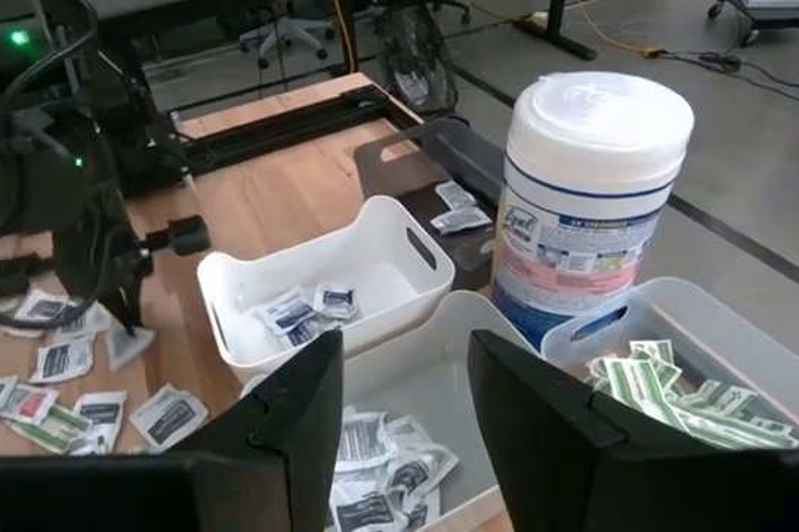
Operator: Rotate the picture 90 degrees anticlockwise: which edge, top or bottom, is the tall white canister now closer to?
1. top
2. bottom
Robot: 1
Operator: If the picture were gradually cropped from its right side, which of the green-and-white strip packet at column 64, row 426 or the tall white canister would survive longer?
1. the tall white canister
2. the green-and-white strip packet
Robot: 2
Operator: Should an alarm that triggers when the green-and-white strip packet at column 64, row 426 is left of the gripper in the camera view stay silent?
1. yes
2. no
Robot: 2
